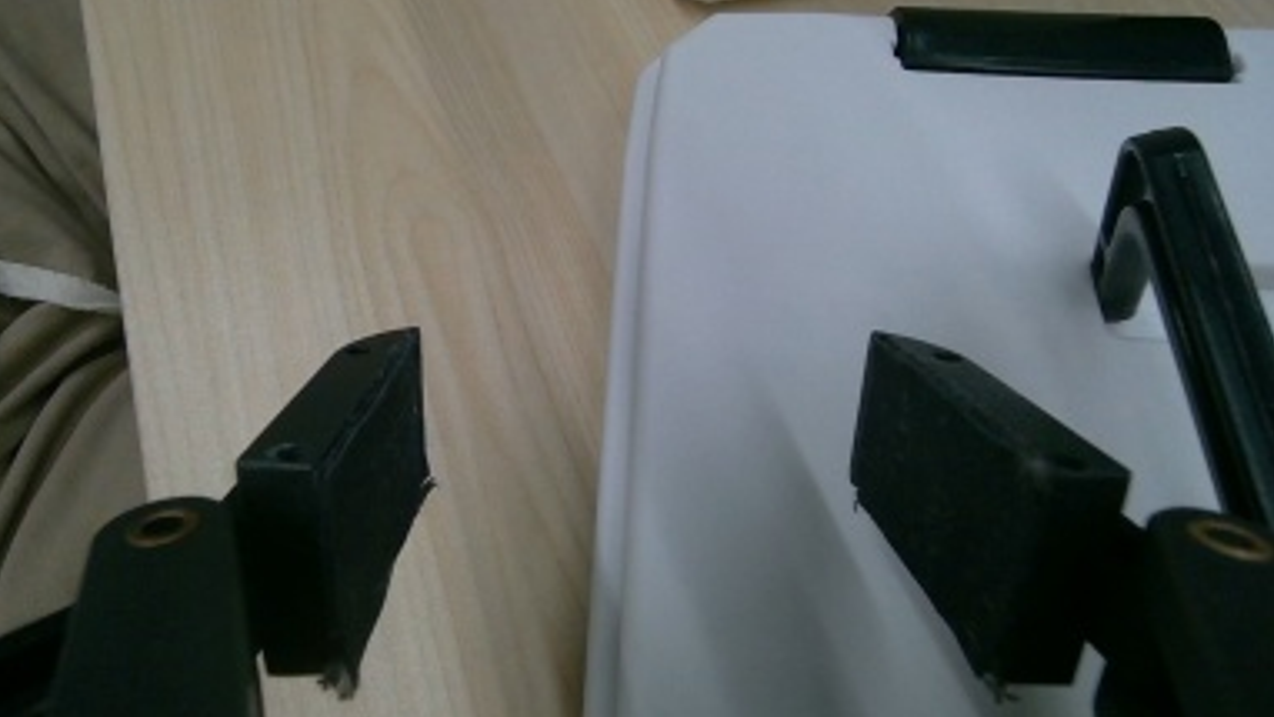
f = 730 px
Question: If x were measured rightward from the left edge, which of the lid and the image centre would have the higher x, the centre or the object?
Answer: the object

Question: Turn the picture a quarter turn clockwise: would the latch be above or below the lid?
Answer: below

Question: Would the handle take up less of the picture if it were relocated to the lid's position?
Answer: yes

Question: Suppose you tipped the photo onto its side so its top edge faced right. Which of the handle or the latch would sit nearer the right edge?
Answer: the latch

